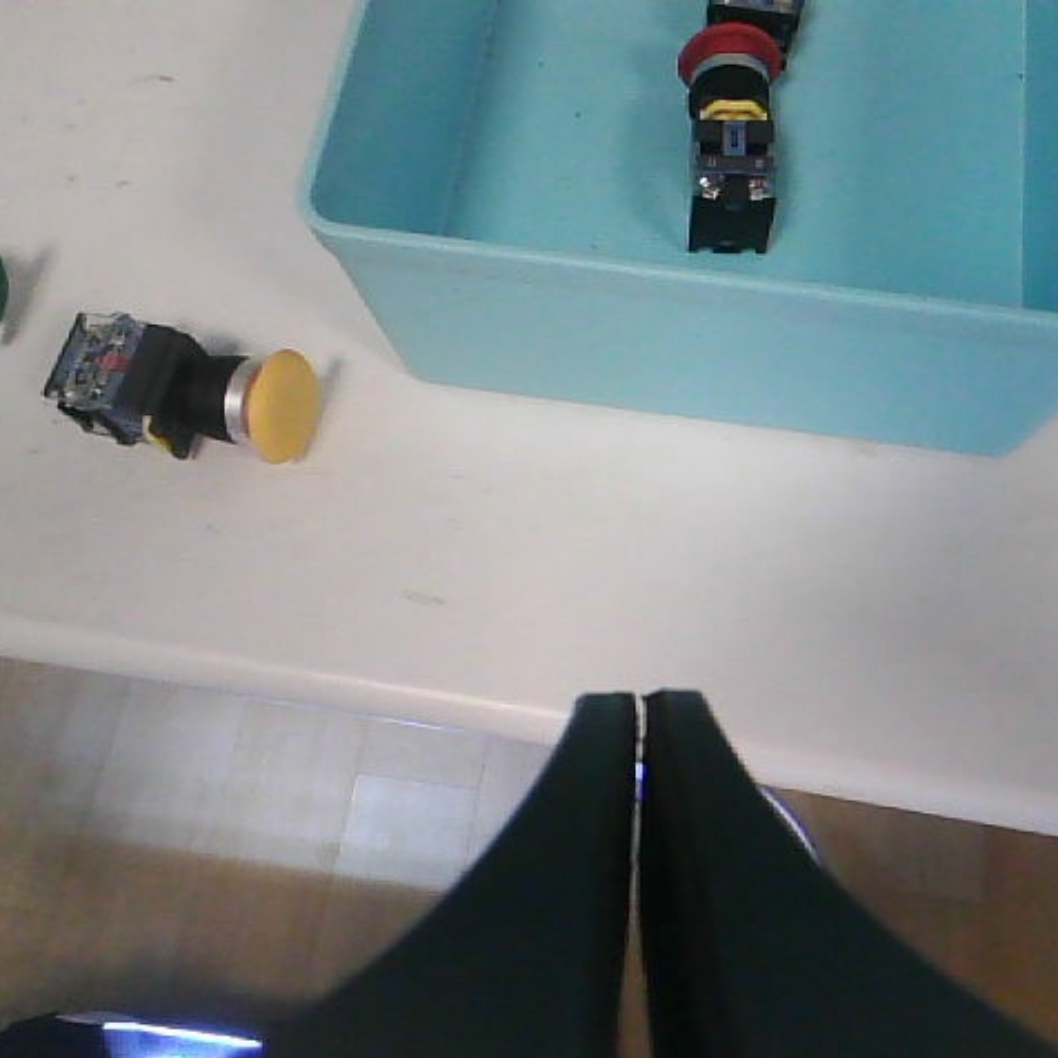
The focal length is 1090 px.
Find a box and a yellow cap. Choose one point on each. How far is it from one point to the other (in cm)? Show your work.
Box: pixel (976, 245), depth ≈ 40.7 cm
Yellow cap: pixel (283, 394), depth ≈ 35.7 cm
Difference in the image plane ≈ 24.8 cm
Depth difference = 40.7 - 35.7 = 5.0 cm
Total distance = sqrt(difference in the image plane^2 + depth difference^2) = sqrt(24.8^2 + 5.0^2) = 25.3 cm
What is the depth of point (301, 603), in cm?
35.9
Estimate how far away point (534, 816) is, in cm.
8.6
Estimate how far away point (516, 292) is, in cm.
31.0
